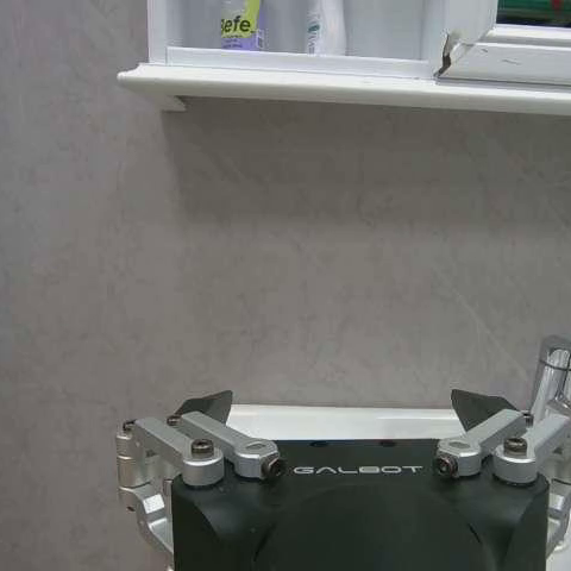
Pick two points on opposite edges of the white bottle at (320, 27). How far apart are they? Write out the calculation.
True size: about 3.9 cm
Endpoints: (307, 27), (344, 27)
Size in pixels = 344 - 307 = 37 px
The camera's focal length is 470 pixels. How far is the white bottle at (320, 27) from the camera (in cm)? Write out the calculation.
Depth = focal length * true size / size in pixels = 470 * 3.9 / 37 = 49.5 cm
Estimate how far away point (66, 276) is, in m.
0.579
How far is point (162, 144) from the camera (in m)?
0.551
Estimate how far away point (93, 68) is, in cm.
53.4
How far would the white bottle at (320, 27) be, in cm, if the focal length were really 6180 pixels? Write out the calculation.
Depth = focal length * true size / size in pixels = 6180 * 3.9 / 37 = 651.4 cm
